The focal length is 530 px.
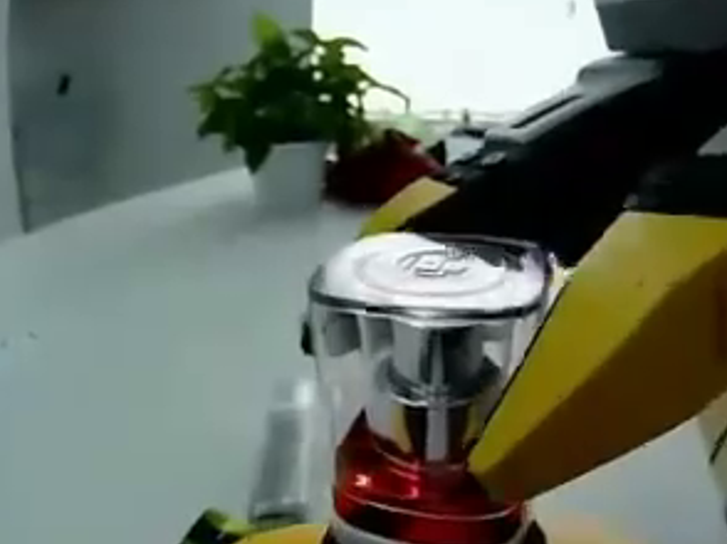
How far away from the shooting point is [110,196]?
268.2cm

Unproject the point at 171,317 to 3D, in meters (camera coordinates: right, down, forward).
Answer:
(-0.194, 0.044, 0.504)

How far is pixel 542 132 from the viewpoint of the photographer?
122 mm

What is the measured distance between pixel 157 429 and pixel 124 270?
40.7 centimetres

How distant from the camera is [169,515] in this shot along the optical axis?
0.244 meters

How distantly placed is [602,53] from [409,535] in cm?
230.9

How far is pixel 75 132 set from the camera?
2606 millimetres

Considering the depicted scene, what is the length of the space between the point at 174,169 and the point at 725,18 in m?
2.711

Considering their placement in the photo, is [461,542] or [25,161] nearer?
[461,542]

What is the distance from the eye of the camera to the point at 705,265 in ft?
0.193

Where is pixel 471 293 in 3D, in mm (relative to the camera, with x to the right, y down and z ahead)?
(16, 3, 78)

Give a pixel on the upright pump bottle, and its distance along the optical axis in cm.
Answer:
(424, 436), 8.0 cm

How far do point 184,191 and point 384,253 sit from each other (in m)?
1.320

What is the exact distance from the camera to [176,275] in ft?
2.074

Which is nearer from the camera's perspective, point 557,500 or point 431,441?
point 431,441

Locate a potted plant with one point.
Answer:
(293, 102)

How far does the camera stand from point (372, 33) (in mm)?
2141

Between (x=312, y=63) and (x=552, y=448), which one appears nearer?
(x=552, y=448)

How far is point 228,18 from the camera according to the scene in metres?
2.255
